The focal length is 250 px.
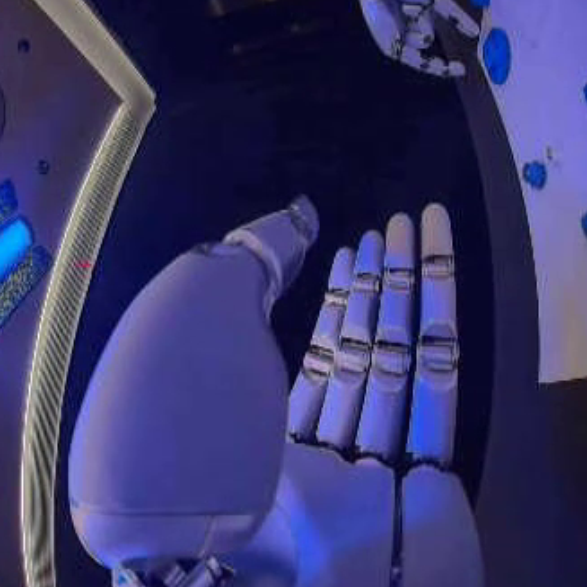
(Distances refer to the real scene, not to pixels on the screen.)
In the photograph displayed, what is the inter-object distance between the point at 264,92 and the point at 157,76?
0.950 metres

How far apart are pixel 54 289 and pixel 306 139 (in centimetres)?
142.1

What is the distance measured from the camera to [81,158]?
983mm

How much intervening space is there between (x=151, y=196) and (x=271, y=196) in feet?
2.300

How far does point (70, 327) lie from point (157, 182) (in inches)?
32.86

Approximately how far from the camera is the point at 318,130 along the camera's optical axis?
837 millimetres

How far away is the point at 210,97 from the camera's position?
3.715 ft

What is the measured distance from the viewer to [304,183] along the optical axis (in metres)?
0.793

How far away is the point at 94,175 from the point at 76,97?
40.8 centimetres

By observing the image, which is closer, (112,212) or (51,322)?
(51,322)

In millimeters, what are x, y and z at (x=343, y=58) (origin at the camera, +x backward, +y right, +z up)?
(-913, 255, 868)

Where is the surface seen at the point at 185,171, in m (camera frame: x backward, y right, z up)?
(-1.015, -0.502, 0.471)

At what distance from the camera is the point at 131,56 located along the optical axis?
1027 millimetres

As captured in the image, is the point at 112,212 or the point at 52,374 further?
the point at 112,212

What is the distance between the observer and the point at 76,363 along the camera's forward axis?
3.160 ft

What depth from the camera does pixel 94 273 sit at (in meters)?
1.088

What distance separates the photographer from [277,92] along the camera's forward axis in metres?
0.970

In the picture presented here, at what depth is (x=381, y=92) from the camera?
79.7 centimetres

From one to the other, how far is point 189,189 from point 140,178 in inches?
18.58

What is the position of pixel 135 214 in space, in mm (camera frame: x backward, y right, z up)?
(-1074, -827, 344)
